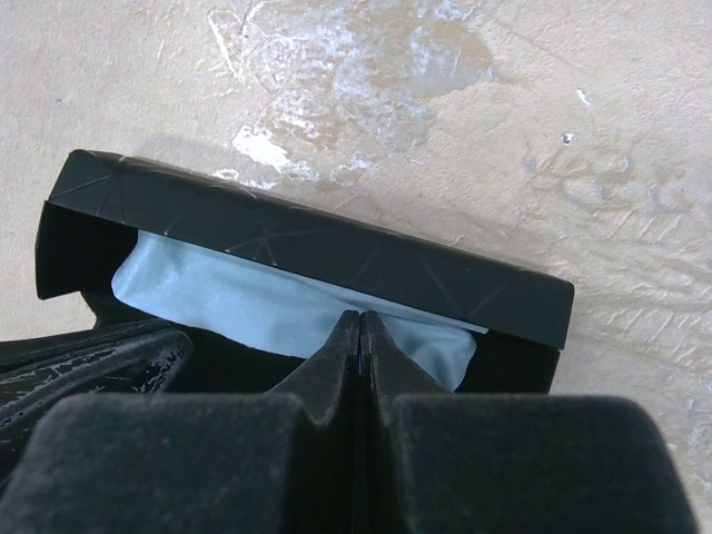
1. Is it the spot at 63,344 or the spot at 248,306 that's closer to the camera?
The spot at 63,344.
2. What distance separates the spot at 684,273 from the spot at 460,58?
Approximately 10.1 cm.
3. Let me check the distance from the spot at 248,306 to the spot at 393,171.
Approximately 6.9 cm.
4. From where this photo was taken, how far away is the spot at 684,273?
Approximately 14.0 cm.
